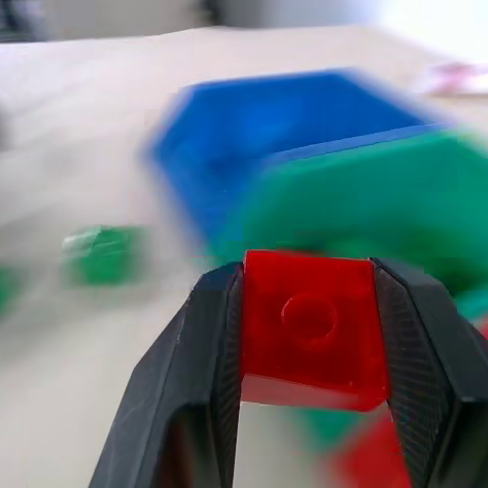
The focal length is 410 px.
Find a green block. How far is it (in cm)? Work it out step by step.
Location: (103, 255)
Edge pixels: (103, 227), (103, 284)
Span in pixels = 284 - 227 = 57 px
Actual span ≈ 3.6 cm
Distance = focal length × actual span / span in pixels = 410 × 3.6 / 57 = 25.9 cm
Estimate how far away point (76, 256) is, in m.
0.252
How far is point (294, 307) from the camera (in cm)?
8.9
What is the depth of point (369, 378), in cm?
8.4
